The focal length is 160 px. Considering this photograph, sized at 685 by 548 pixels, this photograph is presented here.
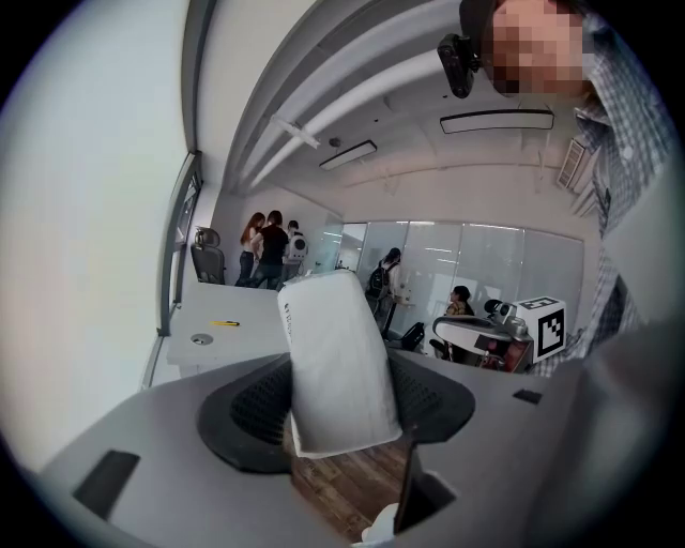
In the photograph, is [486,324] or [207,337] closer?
[486,324]

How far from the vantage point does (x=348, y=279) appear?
100 millimetres

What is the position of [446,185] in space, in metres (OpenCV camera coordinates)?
(2.167, -1.799, 2.710)

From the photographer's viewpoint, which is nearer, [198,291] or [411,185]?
[198,291]

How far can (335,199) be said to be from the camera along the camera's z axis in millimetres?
4428

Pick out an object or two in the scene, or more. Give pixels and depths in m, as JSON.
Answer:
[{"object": "white packet", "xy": [333, 359], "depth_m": 0.080}]

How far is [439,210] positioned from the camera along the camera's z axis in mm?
2819

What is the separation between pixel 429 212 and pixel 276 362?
3.674 metres

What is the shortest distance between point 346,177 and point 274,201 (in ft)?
6.759

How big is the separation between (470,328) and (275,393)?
0.847 feet

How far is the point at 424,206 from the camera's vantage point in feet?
10.000

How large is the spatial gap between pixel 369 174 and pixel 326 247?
89.08 inches

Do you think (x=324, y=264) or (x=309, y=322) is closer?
(x=309, y=322)

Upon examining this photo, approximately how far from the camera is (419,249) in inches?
122.69

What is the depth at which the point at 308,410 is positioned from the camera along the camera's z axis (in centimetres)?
7.1

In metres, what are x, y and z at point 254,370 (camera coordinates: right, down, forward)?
(-0.040, 0.045, 0.062)

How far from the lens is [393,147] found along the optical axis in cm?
255.5

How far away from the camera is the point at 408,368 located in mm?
67
